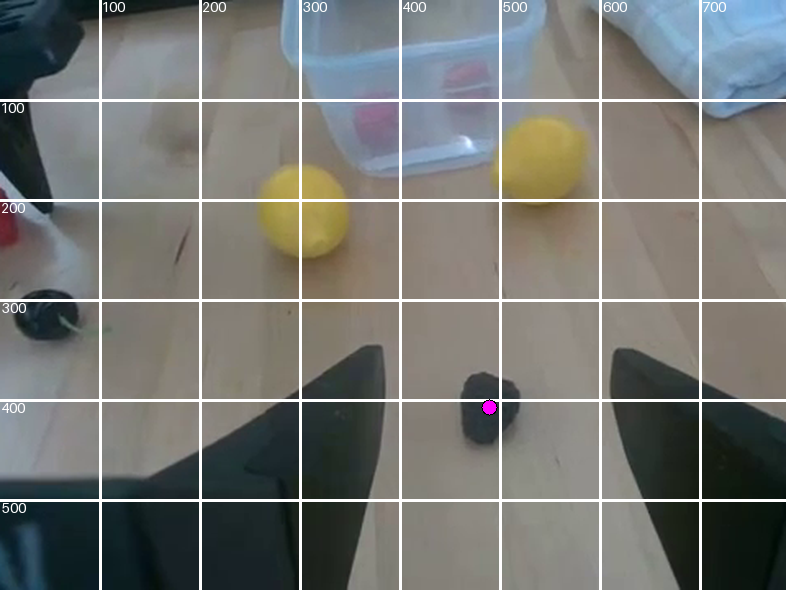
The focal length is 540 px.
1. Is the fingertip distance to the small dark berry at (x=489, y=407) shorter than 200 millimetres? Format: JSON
{"value": true}
